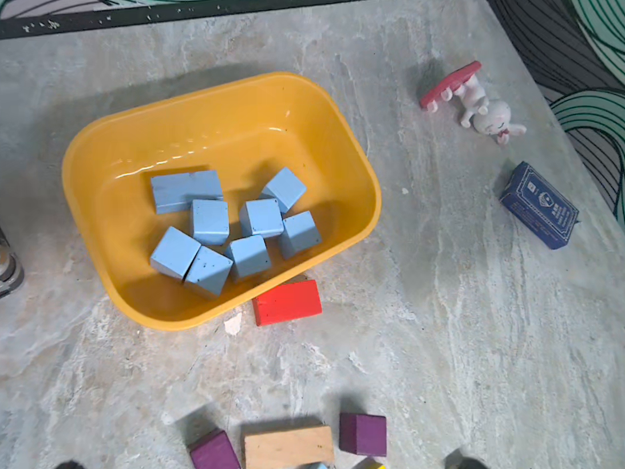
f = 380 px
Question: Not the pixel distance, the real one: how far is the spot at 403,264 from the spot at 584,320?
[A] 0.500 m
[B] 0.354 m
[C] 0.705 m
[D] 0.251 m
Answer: [D] 0.251 m

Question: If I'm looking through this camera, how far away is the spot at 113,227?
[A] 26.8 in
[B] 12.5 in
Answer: [B] 12.5 in

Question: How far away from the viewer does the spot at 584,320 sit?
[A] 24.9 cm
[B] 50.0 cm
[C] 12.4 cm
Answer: [B] 50.0 cm

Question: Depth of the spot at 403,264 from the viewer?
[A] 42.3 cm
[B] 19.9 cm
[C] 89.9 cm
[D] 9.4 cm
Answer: [A] 42.3 cm

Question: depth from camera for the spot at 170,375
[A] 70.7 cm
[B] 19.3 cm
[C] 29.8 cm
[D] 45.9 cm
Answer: [C] 29.8 cm

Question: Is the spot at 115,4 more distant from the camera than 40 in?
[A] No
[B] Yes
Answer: [A] No

